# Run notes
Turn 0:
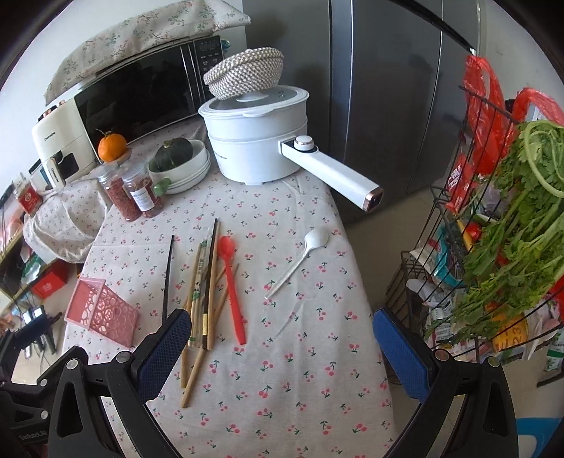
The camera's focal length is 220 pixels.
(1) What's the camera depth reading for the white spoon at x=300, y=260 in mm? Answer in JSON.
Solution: {"result_mm": 336}
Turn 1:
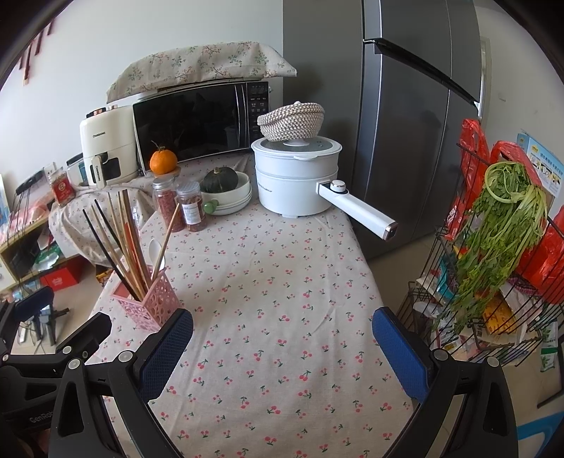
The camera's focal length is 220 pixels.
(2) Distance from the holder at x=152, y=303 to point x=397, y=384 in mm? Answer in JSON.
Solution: {"result_mm": 368}
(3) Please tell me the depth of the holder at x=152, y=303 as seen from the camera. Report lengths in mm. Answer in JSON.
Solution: {"result_mm": 259}
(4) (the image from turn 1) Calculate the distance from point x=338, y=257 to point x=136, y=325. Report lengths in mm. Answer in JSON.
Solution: {"result_mm": 416}
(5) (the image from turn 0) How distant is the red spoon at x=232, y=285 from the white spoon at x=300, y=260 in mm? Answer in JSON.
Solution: {"result_mm": 109}
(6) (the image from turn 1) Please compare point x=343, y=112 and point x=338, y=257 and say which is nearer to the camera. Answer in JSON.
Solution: {"result": "point x=338, y=257"}
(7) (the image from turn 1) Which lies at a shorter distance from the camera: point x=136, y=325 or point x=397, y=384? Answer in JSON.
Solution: {"result": "point x=397, y=384"}
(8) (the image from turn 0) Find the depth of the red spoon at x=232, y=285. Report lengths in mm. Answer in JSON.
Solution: {"result_mm": 313}
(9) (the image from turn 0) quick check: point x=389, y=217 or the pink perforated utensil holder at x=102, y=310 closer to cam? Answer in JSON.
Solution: {"result": "pink perforated utensil holder at x=102, y=310"}
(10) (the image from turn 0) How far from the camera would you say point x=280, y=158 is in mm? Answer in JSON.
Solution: {"result_mm": 406}
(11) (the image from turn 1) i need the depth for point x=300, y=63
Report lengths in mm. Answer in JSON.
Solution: {"result_mm": 625}
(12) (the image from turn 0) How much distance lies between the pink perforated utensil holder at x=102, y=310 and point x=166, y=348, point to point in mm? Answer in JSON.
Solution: {"result_mm": 237}
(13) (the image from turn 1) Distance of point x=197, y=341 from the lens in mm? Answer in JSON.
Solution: {"result_mm": 303}
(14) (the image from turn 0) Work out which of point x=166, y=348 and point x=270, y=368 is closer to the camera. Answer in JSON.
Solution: {"result": "point x=166, y=348"}
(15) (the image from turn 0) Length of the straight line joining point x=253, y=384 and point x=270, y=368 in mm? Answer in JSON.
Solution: {"result_mm": 30}
